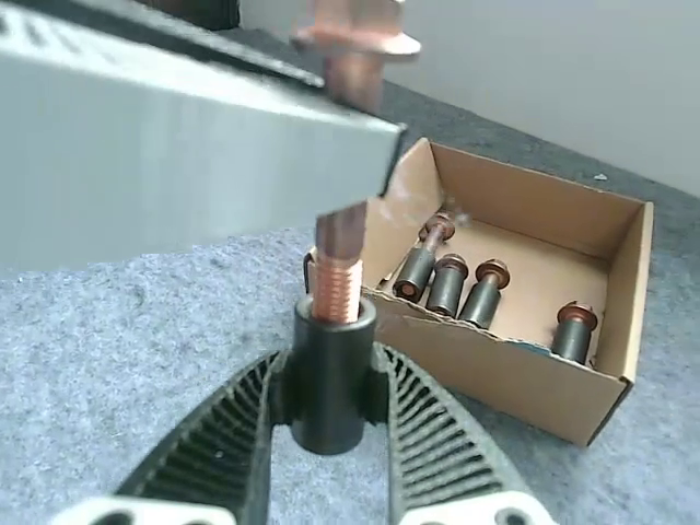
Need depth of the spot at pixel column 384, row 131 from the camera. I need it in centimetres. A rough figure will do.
8 centimetres

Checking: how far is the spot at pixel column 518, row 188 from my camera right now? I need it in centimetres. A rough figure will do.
33 centimetres

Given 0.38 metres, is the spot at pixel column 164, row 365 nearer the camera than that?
yep

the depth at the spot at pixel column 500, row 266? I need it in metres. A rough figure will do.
0.29 metres

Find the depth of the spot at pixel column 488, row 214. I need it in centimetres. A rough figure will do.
35 centimetres

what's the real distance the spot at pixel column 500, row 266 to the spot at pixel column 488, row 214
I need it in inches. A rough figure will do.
3 inches

